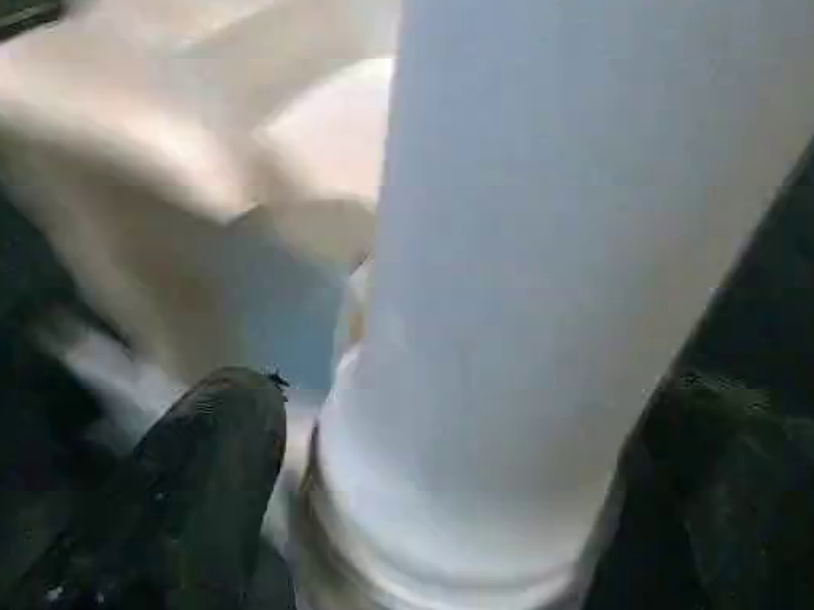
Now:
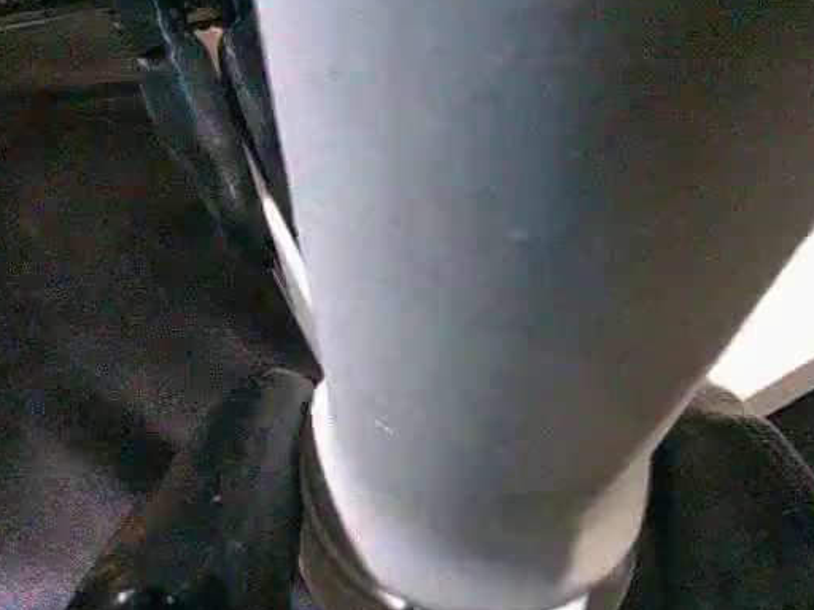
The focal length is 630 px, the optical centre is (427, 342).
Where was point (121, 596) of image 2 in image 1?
on the gripper
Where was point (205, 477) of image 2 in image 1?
on the gripper
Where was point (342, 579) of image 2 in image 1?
on the gripper
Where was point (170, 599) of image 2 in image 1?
on the gripper
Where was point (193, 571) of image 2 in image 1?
on the gripper
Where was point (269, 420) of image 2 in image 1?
on the gripper
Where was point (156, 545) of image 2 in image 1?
on the gripper
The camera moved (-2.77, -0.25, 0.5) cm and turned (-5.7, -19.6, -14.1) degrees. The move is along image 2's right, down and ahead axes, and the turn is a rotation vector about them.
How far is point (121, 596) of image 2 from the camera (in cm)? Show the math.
In image 1: it moves with the camera, so can't triangulate
Depth: about 5.6 cm
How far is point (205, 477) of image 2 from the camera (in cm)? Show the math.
In image 1: it moves with the camera, so can't triangulate
Depth: about 7.1 cm
